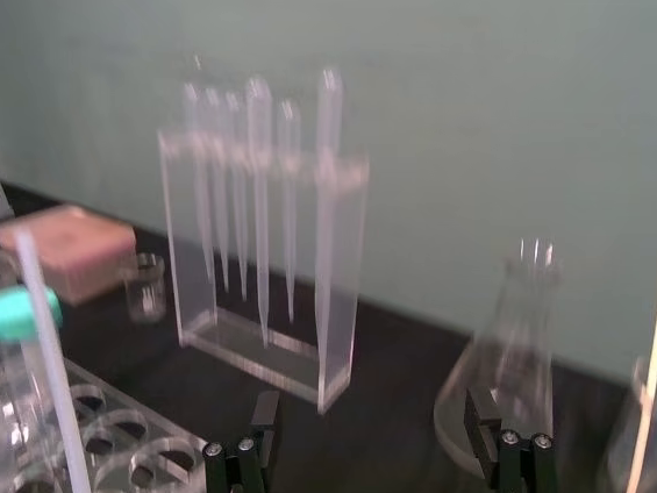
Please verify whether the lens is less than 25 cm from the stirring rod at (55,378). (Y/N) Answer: Y
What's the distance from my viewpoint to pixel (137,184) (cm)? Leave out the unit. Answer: 104.8
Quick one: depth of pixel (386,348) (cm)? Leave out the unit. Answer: 42.6
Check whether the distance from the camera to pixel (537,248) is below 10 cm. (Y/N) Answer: N
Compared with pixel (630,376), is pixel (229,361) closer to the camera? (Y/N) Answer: Y
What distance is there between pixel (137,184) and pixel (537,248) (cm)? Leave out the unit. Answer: 95.6
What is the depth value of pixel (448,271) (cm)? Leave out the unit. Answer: 72.4
